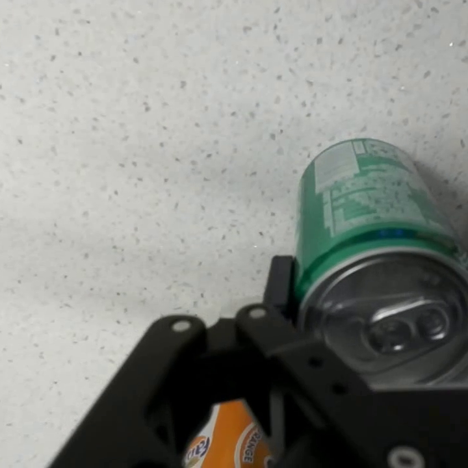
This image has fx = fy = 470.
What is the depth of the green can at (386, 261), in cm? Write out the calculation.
True size ≈ 4.9 cm
Opposite edges: (296, 271), (465, 253)
Size in pixels = √((465 - 296)² + (271 - 253)²) = 170 px
Depth = focal length × true size / size in pixels = 470 × 4.9 / 170 = 13.5 cm
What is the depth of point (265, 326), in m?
0.116
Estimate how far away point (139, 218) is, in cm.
23.9
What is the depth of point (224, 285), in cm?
25.4
